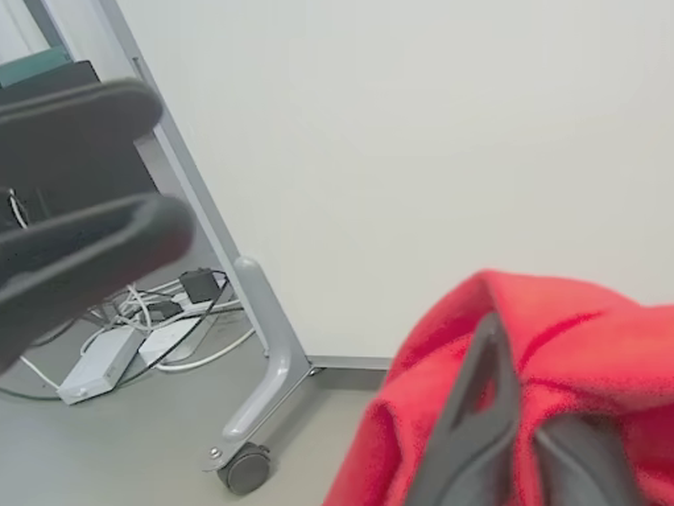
Question: I need to know which of the spot at pixel (87,336) and the spot at pixel (294,13) is farther from the camera.
Answer: the spot at pixel (87,336)

Question: Can you see whether the spot at pixel (447,65) or the spot at pixel (545,422) is farther from the camera?
Answer: the spot at pixel (447,65)

Question: Between the spot at pixel (87,336) and the spot at pixel (447,65), how far is it? Write numbers in words.
Answer: one hundred sixteen centimetres

Question: Which would the camera see as farther away: the spot at pixel (446,480) or the spot at pixel (315,130)?
Answer: the spot at pixel (315,130)

Question: Estimate the distance that separates the spot at pixel (439,205) and the spot at pixel (446,480). Write numbers in words.
Answer: sixty-six centimetres

Question: Find the depth of the spot at pixel (439,205). Write numbers in words.
Answer: seventy-one centimetres

